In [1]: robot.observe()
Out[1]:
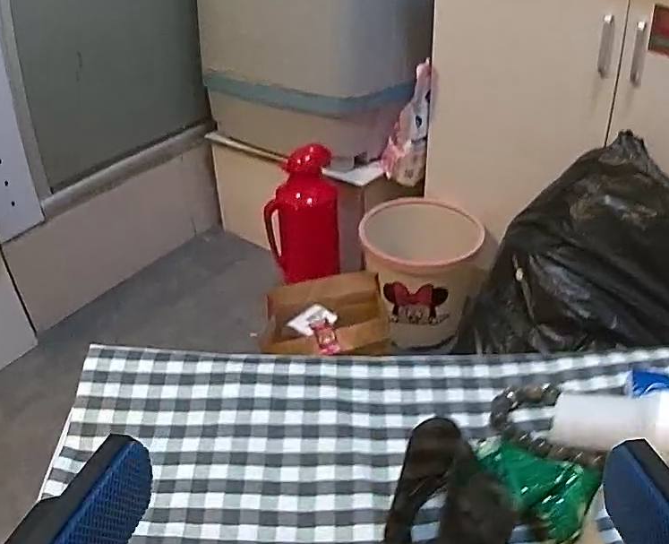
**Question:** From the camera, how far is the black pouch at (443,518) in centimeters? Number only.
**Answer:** 23.0

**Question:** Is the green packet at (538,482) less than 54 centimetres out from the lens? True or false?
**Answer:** True

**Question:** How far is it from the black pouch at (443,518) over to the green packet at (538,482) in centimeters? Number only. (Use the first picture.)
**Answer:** 5.9

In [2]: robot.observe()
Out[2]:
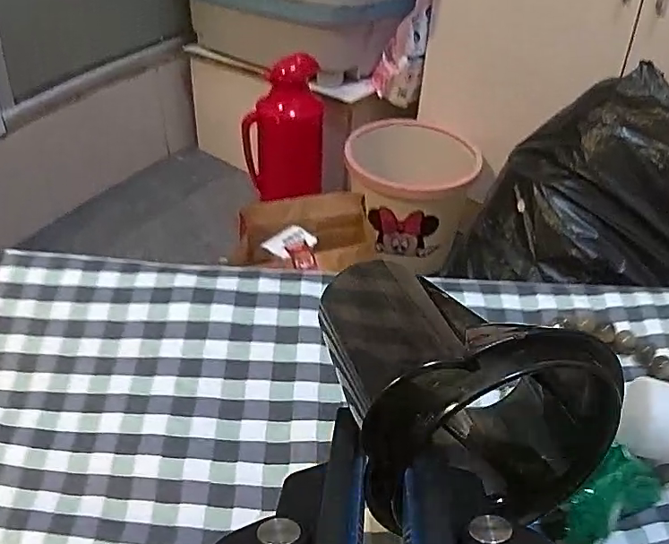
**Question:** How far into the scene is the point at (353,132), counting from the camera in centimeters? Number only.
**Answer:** 101.2

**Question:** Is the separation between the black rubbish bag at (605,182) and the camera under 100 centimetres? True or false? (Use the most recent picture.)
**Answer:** True

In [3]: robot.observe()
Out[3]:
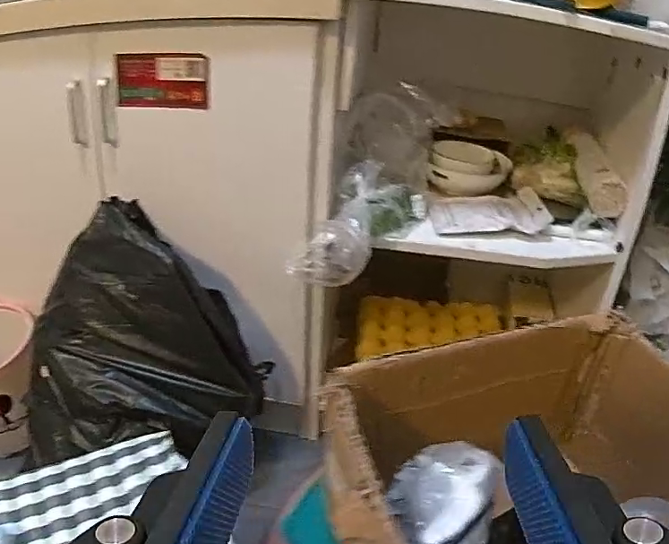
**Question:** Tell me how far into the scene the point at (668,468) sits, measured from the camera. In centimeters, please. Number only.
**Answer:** 32.1

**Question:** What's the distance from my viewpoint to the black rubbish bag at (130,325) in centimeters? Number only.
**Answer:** 75.7

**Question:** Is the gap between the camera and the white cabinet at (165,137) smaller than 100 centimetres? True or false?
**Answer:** True

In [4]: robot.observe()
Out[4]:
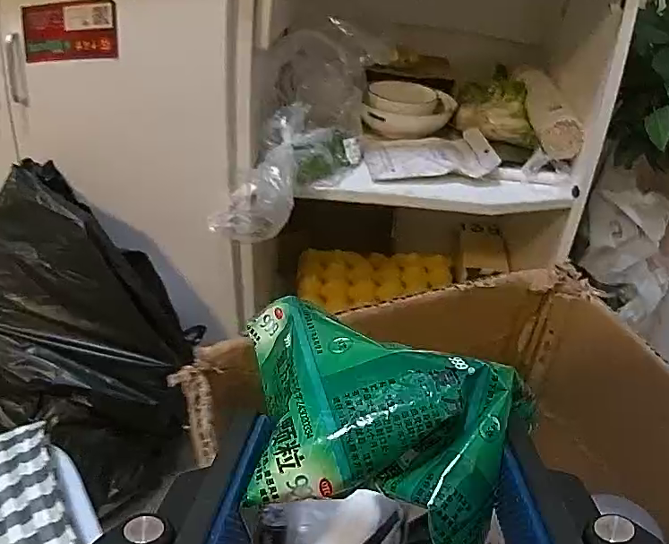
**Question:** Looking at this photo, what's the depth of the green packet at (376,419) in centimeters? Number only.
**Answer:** 9.7

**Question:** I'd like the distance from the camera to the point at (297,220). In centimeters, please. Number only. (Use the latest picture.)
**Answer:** 111.8

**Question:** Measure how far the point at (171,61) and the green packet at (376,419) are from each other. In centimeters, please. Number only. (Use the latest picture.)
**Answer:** 63.2

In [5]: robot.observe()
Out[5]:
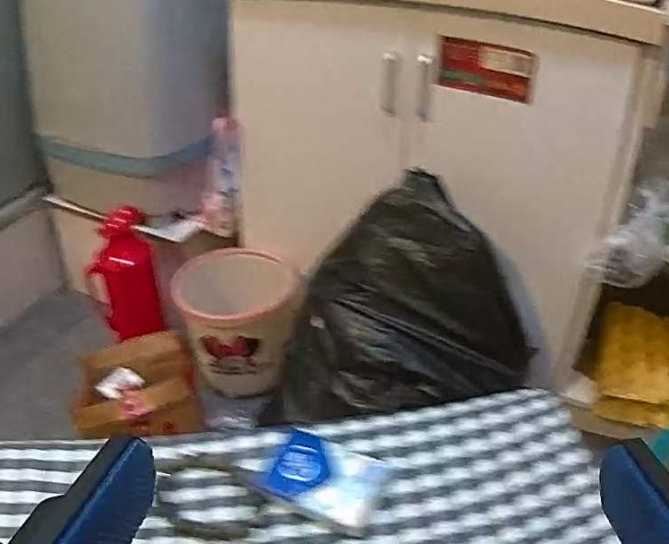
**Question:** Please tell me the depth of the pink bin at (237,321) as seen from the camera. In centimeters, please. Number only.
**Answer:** 97.3

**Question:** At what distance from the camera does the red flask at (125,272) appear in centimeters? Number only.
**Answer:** 100.7

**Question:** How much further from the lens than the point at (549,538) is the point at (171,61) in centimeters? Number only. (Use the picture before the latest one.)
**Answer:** 54.9

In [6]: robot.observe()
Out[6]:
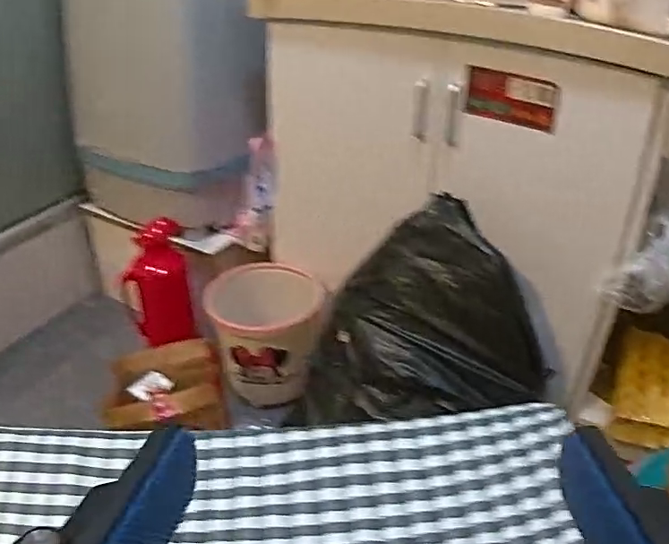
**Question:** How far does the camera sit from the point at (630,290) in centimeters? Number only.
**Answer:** 77.2

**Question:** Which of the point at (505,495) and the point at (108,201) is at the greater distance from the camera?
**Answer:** point at (108,201)

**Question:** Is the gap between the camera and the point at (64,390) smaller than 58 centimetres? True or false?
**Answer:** False

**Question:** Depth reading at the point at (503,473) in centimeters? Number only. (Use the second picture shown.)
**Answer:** 12.1

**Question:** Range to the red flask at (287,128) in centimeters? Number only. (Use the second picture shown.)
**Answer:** 90.8

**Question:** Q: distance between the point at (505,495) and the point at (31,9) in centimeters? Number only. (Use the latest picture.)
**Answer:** 133.6

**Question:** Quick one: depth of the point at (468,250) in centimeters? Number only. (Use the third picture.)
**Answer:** 80.4

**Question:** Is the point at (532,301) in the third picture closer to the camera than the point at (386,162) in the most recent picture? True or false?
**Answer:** False

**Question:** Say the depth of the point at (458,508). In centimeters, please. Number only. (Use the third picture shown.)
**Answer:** 25.4

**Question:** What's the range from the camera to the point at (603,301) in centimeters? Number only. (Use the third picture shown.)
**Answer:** 86.6

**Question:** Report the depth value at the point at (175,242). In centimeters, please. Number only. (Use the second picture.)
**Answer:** 109.7

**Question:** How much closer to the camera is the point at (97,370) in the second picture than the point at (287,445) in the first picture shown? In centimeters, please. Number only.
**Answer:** 8.2

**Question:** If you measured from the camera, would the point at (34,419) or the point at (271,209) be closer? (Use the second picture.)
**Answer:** point at (34,419)

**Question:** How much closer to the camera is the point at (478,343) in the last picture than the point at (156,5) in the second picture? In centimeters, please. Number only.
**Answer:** 24.9

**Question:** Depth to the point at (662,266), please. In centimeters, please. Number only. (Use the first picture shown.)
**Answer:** 71.7

